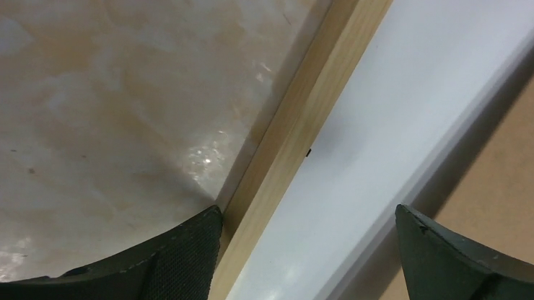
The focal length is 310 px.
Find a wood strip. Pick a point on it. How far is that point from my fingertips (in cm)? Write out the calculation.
Where the fingertips would meet: pixel (308, 213), depth ≈ 14.9 cm
Wood strip: pixel (346, 30), depth ≈ 12.2 cm
Forward = object depth − fingertip depth = 12.2 − 14.9 = -2.7 cm
Right of the fingertips ≈ 1.5 cm
Down from the fingertips ≈ -7.5 cm
Total distance = √(forward² + right² + down²) = √((-2.7)² + 1.5² + (-7.5)²) = 8.1 cm
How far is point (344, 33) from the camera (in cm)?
12.2
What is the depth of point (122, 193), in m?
0.121
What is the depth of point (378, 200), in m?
0.219
